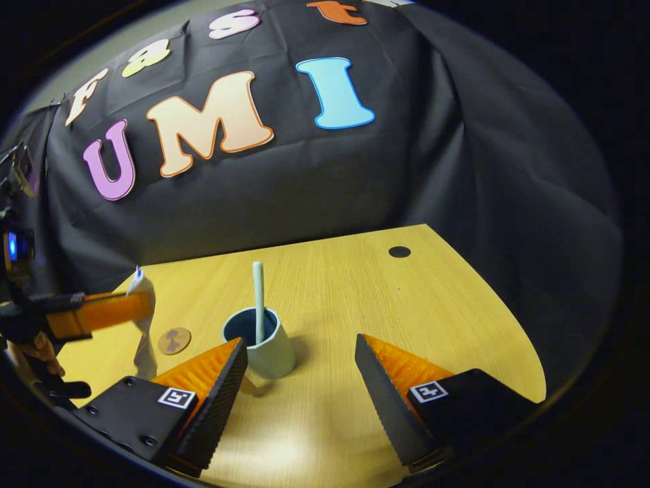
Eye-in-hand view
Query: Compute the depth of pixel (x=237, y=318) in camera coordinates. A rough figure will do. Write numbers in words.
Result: Twenty-six centimetres.
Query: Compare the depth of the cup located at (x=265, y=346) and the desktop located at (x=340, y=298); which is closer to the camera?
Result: The cup.
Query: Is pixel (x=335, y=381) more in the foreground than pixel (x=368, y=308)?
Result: Yes.
